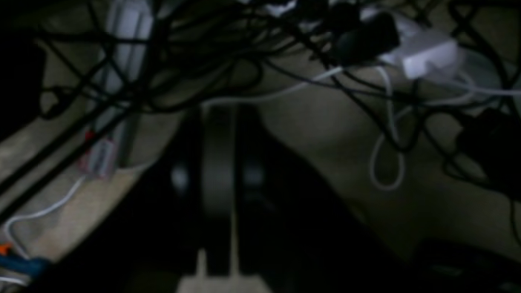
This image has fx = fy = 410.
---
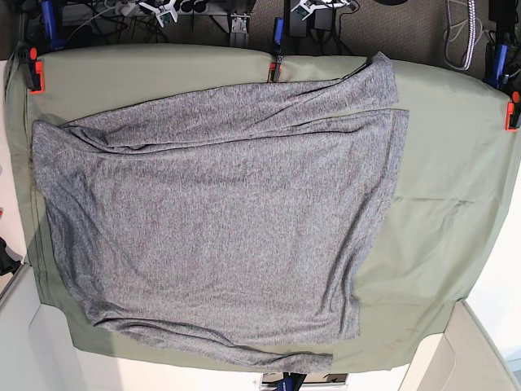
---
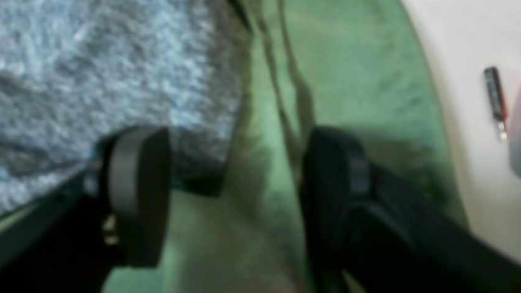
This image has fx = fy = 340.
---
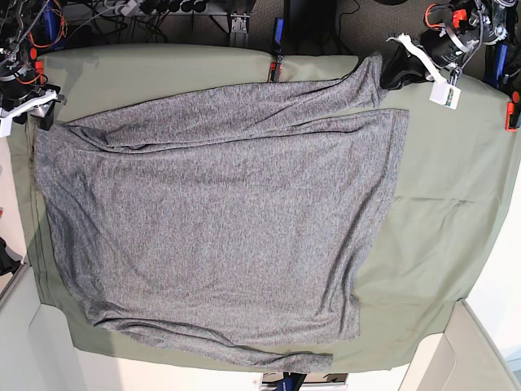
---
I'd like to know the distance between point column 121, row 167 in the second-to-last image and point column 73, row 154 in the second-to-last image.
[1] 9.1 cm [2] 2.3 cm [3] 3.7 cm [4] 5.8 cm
4
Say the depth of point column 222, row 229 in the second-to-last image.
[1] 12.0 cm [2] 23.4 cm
1
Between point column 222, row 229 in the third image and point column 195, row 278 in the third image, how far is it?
2.0 cm
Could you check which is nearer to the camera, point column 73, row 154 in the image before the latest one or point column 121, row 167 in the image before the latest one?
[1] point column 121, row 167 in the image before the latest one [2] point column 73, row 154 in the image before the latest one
1
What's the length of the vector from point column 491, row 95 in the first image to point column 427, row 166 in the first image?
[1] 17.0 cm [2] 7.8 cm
2
